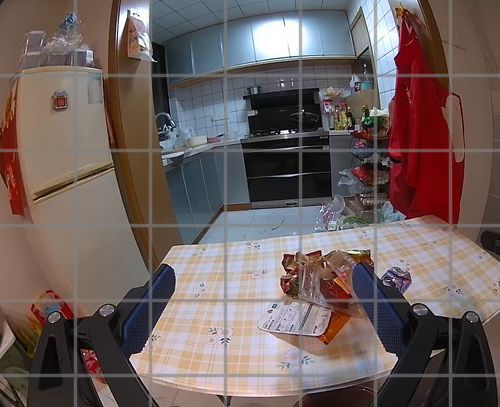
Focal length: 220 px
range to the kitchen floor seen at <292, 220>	2.0 m
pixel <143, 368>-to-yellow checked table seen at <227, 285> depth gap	0.3 m
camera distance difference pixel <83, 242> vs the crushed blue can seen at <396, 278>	0.2 m
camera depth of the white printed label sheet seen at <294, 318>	0.4 m
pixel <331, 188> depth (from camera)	2.2 m
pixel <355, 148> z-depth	1.5 m
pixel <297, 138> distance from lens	2.1 m
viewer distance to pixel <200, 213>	1.9 m
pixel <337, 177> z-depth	2.1 m
